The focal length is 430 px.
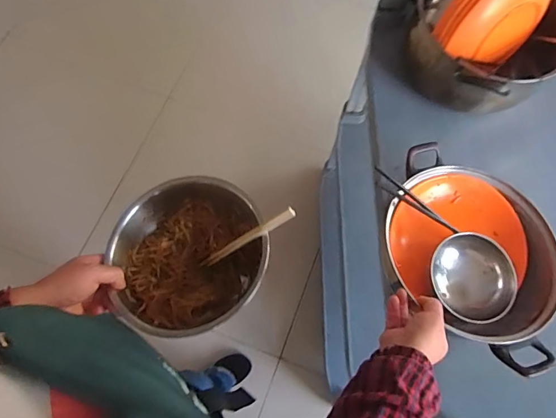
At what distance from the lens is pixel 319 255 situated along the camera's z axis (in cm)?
161.2

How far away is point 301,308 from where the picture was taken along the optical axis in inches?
61.26

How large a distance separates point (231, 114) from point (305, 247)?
82.4 cm

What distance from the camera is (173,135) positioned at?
211.4 cm

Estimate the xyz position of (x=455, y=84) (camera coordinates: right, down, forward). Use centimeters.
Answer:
(30.2, -21.1, 72.8)

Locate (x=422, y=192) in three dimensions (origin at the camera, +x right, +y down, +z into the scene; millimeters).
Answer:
(227, -27, 673)

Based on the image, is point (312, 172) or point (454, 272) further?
point (312, 172)

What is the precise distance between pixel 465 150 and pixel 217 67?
1.582 meters

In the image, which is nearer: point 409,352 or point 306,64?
point 409,352

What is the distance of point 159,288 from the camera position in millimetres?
597

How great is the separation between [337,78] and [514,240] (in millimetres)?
1427

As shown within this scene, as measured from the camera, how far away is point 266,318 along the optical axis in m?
1.594

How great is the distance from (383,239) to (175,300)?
0.324m

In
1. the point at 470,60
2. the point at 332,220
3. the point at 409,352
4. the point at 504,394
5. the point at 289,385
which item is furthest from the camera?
the point at 332,220

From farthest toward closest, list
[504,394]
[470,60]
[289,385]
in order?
[289,385]
[470,60]
[504,394]

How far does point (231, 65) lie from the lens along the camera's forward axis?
7.109ft

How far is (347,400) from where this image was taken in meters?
0.439

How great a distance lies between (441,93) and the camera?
777 mm

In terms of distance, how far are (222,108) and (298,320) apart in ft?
3.674

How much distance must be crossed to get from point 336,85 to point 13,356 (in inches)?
71.83

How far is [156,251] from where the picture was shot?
626 millimetres

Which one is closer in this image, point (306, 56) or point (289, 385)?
point (289, 385)

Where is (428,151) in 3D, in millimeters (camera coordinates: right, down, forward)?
(243, -92, 688)
